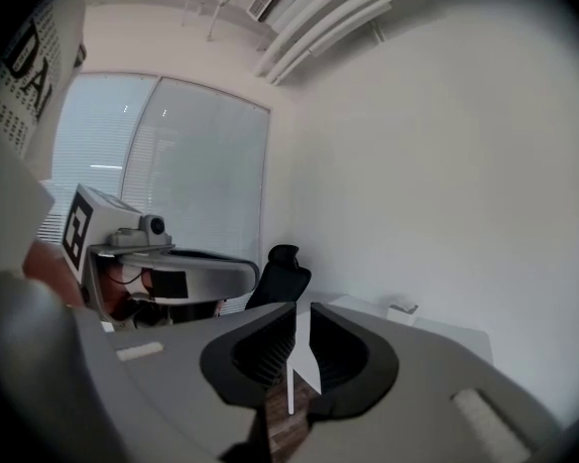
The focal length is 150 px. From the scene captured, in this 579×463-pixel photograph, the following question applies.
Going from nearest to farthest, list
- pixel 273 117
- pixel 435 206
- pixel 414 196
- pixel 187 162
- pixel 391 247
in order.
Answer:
pixel 435 206
pixel 414 196
pixel 391 247
pixel 187 162
pixel 273 117

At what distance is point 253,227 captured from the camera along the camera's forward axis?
1.341 meters

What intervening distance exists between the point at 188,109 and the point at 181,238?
1052mm

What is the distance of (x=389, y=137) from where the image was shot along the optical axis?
0.699 meters

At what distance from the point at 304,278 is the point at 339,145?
1005mm

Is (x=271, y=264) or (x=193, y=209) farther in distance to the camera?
(x=271, y=264)

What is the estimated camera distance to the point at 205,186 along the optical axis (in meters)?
1.096

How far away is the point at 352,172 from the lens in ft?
3.057

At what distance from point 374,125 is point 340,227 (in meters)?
0.728

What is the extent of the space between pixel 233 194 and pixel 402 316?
54.60 inches

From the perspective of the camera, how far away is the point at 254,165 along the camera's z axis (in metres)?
1.306

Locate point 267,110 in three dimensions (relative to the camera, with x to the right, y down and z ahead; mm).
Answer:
(-246, -1244, 1322)

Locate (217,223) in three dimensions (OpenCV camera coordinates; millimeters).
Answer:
(-577, -63, 1168)

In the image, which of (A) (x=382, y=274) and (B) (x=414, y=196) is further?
(A) (x=382, y=274)

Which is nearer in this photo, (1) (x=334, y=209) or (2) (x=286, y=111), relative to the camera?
(1) (x=334, y=209)

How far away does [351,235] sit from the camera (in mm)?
943

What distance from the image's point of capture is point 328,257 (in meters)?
1.099

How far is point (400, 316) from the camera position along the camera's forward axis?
542 millimetres

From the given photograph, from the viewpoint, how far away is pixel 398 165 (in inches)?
26.58

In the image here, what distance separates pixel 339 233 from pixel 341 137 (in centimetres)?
72.6

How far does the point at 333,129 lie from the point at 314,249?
995 mm

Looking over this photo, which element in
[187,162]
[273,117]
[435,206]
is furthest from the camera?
[273,117]

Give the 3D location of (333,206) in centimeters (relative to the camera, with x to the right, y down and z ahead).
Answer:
(31.7, -18.4, 106.5)
